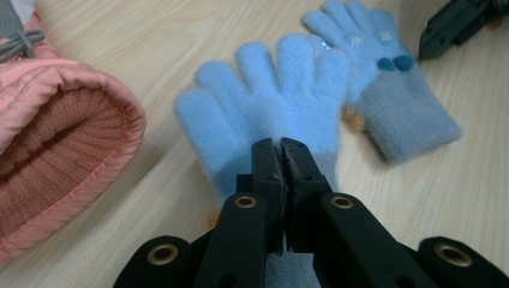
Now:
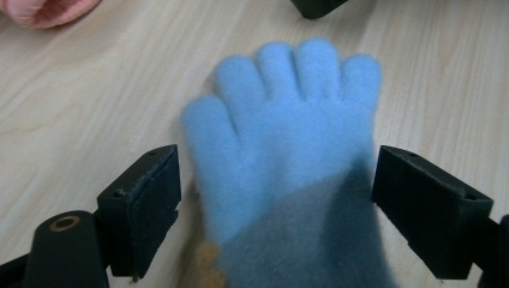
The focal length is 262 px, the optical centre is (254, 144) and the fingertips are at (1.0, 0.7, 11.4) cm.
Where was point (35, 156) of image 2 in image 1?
[195, 34]
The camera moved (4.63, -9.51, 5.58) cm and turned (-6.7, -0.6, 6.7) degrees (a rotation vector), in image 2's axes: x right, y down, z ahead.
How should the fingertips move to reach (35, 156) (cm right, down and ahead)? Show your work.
In image 1: (195, 34)
Lens distortion: small
Corrected for the turn = (195, 34) rotated by (6.7, 0.6, -6.7) degrees = (180, 4)
Parallax in y = 4 - 156 = -152 px
Pixels from centre = 4 - 144 = -140 px
Depth = (focal length · move down - pixels from centre · move ahead) / parallax = (262 · (-9.51) - (-140) · 5.58) / (-152) = (-2491.62 - (-781.2)) / (-152) = -1710.42 / (-152) = 11.3 cm
Right of the camera = (x - centre x) · depth / focal length = (35 - 254) · 11.3 / 262 = -9.4 cm
Down from the camera = (y - centre y) · depth / focal length = (156 - 144) · 11.3 / 262 = 0.5 cm
Offset = (right, down, depth) - fingertips = (-9.4, 0.5, 11.3) - (1.0, 0.7, 11.4) = (-10.4, -0.2, -0.1) cm
Would closing now pinch that exact spot? no
